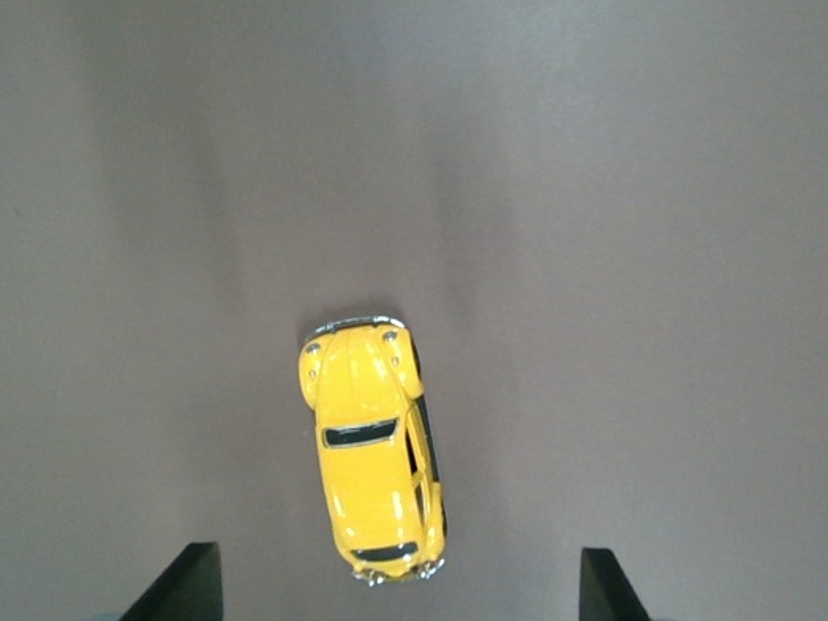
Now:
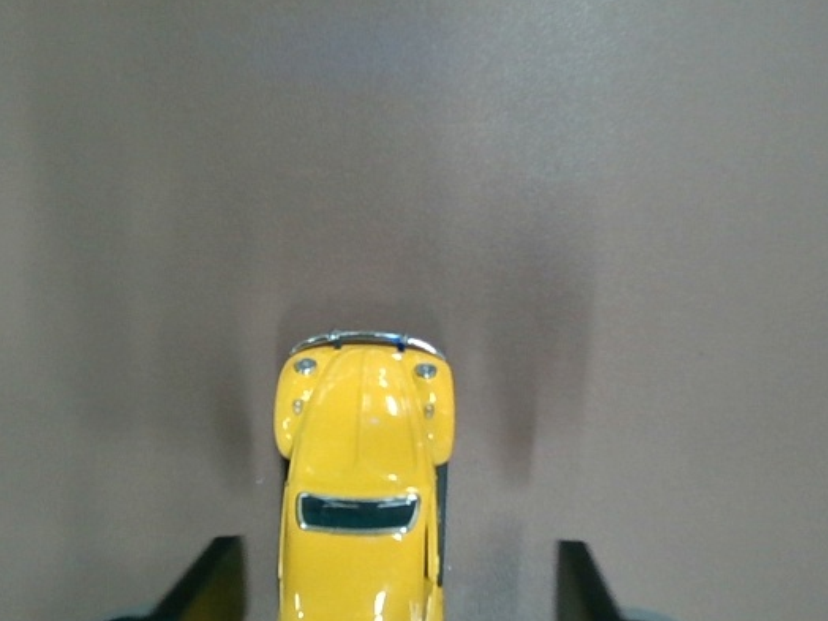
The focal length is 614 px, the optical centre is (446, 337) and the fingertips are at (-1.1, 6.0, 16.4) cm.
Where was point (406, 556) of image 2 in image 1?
[396, 454]
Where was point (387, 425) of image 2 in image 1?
[370, 377]
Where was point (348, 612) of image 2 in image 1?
[367, 495]
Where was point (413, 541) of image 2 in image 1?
[398, 443]
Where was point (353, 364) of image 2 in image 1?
[342, 342]
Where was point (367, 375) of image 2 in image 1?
[352, 347]
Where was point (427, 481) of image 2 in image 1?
[403, 406]
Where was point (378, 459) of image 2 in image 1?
[368, 399]
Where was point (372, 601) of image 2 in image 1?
[380, 485]
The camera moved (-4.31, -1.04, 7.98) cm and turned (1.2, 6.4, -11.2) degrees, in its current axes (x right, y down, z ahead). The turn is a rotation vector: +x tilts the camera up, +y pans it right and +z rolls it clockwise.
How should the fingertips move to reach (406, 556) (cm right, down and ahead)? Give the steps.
In image 1: (396, 454)
Lens distortion: small
With the camera's turn undone = (396, 454) rotated by (-1.2, -6.4, 11.2) degrees = (302, 450)
Parallax in y = 450 - 556 = -106 px
Pixels from centre = 450 - 337 = 113 px
Depth = (focal length · move down - pixels from centre · move ahead) / parallax = (614 · (-1.04) - 113 · 7.98) / (-106) = (-638.56 - 901.74) / (-106) = -1540.3 / (-106) = 14.5 cm
Right of the camera = (x - centre x) · depth / focal length = (406 - 446) · 14.5 / 614 = -0.9 cm
Down from the camera = (y - centre y) · depth / focal length = (556 - 337) · 14.5 / 614 = 5.2 cm
Offset = (right, down, depth) - fingertips = (-0.9, 5.2, 14.5) - (-1.1, 6.0, 16.4) = (0.2, -0.8, -1.9) cm
Between the fingers? yes
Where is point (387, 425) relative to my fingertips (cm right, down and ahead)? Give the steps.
In image 1: (370, 377)
Lens distortion: small
With the camera's turn undone = (370, 377) rotated by (-1.2, -6.4, 11.2) degrees = (292, 368)
Parallax in x = 292 - 387 = -95 px
Pixels from centre = 292 - 446 = -154 px
Depth = (focal length · move right - pixels from centre · move ahead) / parallax = (614 · (-4.31) - (-154) · 7.98) / (-95) = (-2646.34 - (-1228.92)) / (-95) = -1417.42 / (-95) = 14.9 cm
Right of the camera = (x - centre x) · depth / focal length = (387 - 446) · 14.9 / 614 = -1.4 cm
Down from the camera = (y - centre y) · depth / focal length = (425 - 337) · 14.9 / 614 = 2.1 cm
Offset = (right, down, depth) - fingertips = (-1.4, 2.1, 14.9) - (-1.1, 6.0, 16.4) = (-0.3, -3.9, -1.5) cm
Between the fingers? no
